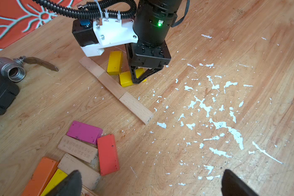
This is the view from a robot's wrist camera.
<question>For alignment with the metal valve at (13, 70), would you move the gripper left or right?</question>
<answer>Left.</answer>
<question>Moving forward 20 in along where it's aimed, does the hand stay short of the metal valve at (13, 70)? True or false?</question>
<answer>False.</answer>
